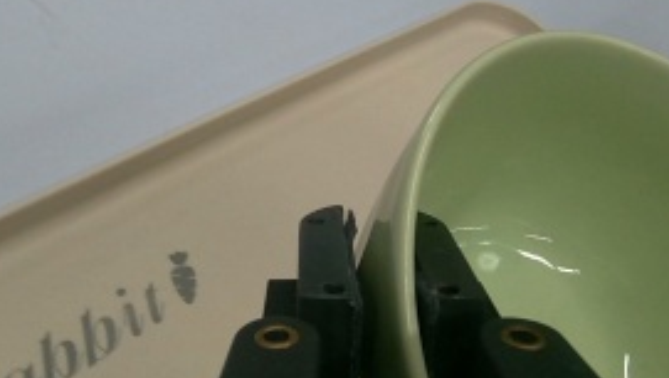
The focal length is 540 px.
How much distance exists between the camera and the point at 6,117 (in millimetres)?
200

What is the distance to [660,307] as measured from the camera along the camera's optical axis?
0.128 meters

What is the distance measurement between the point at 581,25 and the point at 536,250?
0.885ft

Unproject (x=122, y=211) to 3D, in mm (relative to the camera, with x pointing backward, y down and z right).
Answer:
(-190, 8, -77)

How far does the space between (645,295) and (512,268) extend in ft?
0.103

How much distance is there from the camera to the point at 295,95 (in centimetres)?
24.0

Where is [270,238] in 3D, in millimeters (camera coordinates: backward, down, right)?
(-202, 19, -25)

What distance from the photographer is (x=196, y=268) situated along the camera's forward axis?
18.6 cm

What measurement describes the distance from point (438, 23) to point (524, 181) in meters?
0.182

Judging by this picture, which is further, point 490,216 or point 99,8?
point 99,8

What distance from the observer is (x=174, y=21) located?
10.03 inches

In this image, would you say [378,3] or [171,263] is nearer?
[171,263]

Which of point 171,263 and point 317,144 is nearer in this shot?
point 171,263

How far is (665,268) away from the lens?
129 mm

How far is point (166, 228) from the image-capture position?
0.628ft

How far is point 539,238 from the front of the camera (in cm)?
14.4

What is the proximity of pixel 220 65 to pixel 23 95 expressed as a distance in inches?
3.28

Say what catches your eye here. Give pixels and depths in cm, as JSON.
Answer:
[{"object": "bowl", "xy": [633, 260], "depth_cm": 13.4}, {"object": "tray", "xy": [40, 285], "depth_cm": 16.6}]
